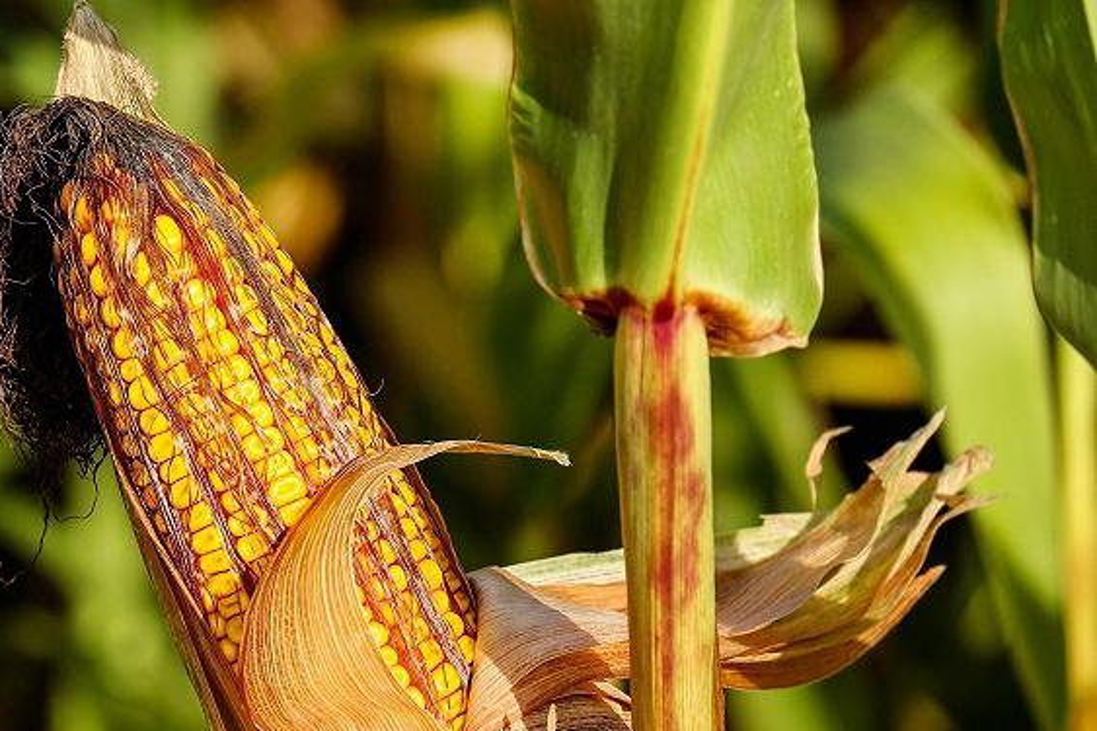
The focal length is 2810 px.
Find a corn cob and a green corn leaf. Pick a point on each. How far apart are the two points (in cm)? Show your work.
Corn cob: pixel (242, 406), depth ≈ 63.8 cm
Green corn leaf: pixel (961, 336), depth ≈ 94.6 cm
Offset in the image plane ≈ 22.4 cm
Depth offset = 94.6 - 63.8 = 30.8 cm
Straight-line distance = √(offset in the image plane² + depth offset²) = √(22.4² + 30.8²) = 38.1 cm
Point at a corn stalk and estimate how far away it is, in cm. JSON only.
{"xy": [669, 533], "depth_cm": 60.2}
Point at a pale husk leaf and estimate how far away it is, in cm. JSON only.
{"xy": [807, 579], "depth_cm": 67.1}
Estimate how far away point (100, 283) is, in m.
0.630
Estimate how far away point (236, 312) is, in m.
0.638
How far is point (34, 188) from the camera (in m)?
0.643
